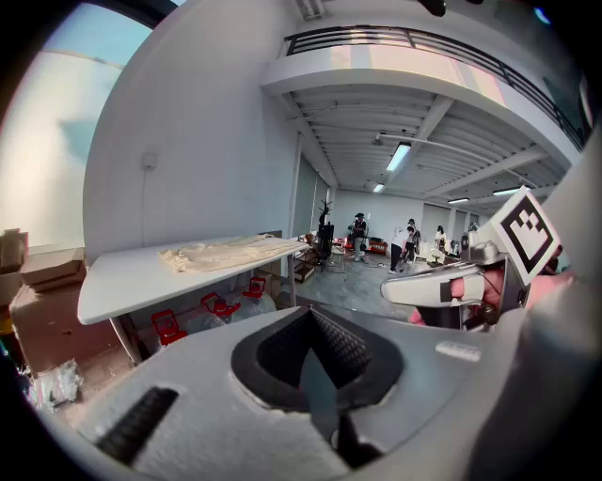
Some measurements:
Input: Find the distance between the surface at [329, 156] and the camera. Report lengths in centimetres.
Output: Roughly 323.7 cm from the viewpoint.
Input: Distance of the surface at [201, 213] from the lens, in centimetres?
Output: The camera is 91.0 cm from the surface at [201, 213].
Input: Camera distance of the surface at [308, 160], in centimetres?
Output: Depth: 305.5 cm.
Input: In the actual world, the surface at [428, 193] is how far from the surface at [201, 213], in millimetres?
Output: Around 6406 mm.
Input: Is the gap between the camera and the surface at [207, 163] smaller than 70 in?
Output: yes
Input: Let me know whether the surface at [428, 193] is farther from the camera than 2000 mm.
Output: yes
